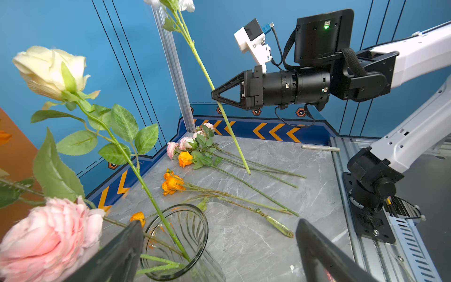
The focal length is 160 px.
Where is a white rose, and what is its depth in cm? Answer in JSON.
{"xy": [38, 63], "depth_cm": 19.4}
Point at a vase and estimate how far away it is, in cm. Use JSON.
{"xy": [187, 219], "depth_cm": 26.4}
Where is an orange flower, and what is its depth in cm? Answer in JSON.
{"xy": [185, 158], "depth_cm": 66.9}
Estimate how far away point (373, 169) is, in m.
0.357
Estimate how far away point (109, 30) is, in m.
0.544
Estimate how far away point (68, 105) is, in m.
0.232
